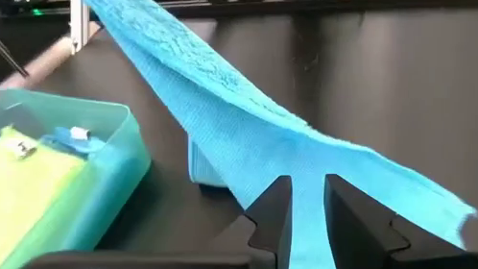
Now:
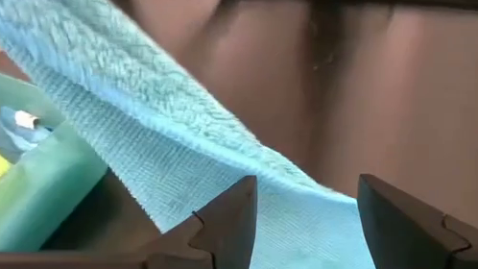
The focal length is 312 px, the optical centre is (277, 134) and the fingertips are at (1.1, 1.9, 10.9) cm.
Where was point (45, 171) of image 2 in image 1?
[109, 165]
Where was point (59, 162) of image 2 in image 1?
[118, 158]
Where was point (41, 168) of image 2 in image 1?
[106, 163]
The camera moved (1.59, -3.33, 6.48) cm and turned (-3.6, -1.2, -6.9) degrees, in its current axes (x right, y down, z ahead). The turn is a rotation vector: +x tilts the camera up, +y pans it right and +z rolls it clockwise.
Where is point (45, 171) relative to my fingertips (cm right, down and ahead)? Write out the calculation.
Match in image 1: (109, 165)
Lens distortion: small
Without the rotation = (109, 165) rotated by (3.6, 1.2, 6.9) degrees = (116, 125)
Shift in x = 116 - 45 = 71 px
Pixels from centre = 116 - 277 = -161 px
Depth = (focal length × move right - pixels from centre × move ahead) / shift = (312 × 1.59 - (-161) × 6.48) / 71 = (496.08 - (-1043.28)) / 71 = 1539.36 / 71 = 21.7 cm
Right of the camera ≈ -16.3 cm
Down from the camera ≈ 2.6 cm
Offset = (right, down, depth) - fingertips = (-16.3, 2.6, 21.7) - (1.1, 1.9, 10.9) = (-17.4, 0.7, 10.8) cm
Between the fingers? no
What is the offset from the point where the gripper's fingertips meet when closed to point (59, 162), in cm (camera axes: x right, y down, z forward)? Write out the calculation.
Match in image 1: (118, 158)
Lens distortion: small
Without the rotation = (118, 158) rotated by (3.6, 1.2, 6.9) degrees = (126, 120)
Shift in x = 126 - 59 = 67 px
Pixels from centre = 126 - 277 = -151 px
Depth = (focal length × move right - pixels from centre × move ahead) / shift = (312 × 1.59 - (-151) × 6.48) / 67 = (496.08 - (-978.48)) / 67 = 1474.56 / 67 = 22.0 cm
Right of the camera ≈ -15.6 cm
Down from the camera ≈ 2.0 cm
Offset = (right, down, depth) - fingertips = (-15.6, 2.0, 22.0) - (1.1, 1.9, 10.9) = (-16.7, 0.1, 11.1) cm
Between the fingers? no
